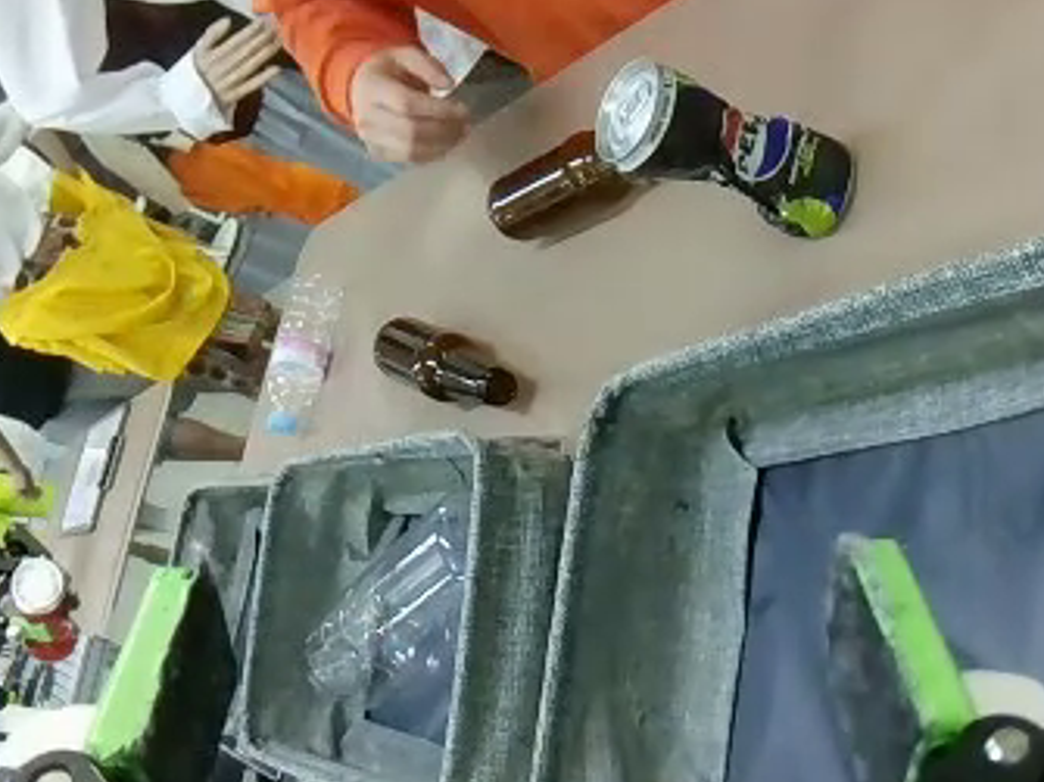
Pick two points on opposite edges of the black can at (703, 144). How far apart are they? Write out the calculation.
Physical size ≈ 13.9 cm
Endpoints: (603, 102), (850, 206)
Apparent size = √((850 - 603)² + (206 - 102)²) = 268 px
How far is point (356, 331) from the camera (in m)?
1.122
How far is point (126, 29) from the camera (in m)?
1.408
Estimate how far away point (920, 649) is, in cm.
11.1
